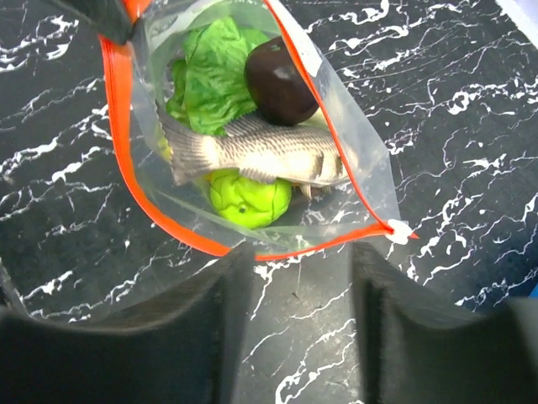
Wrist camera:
Compute the distance from the fingertips to the green ball. Report lengths in cm. Tell me briefly.
=> 13.7 centimeters from the fingertips.
